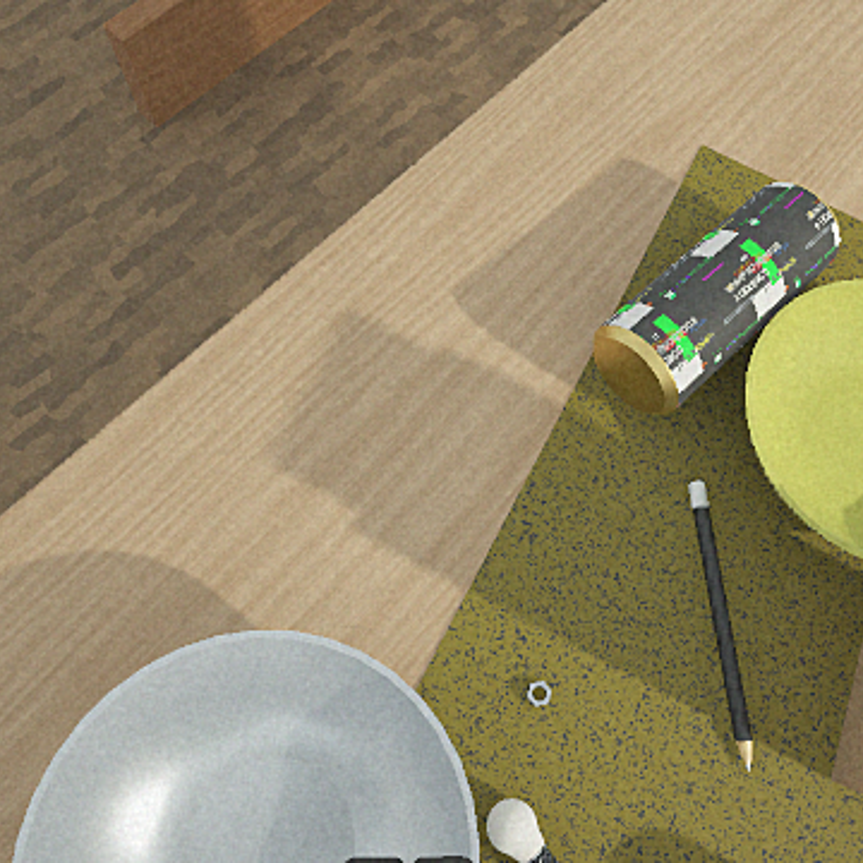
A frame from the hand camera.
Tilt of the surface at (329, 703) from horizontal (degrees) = 47
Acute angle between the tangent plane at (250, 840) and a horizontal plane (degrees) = 0
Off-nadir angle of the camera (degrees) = 20
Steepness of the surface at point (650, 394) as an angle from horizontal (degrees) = 89
